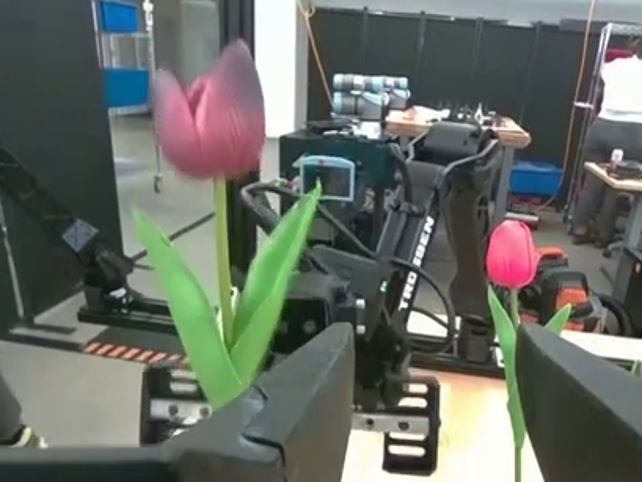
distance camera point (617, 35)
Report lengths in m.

~3.9 m.

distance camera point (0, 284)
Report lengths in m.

~2.5 m.

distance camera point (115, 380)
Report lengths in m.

~2.1 m.

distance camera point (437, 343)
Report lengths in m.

~0.8 m.

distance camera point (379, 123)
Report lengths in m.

~2.8 m.

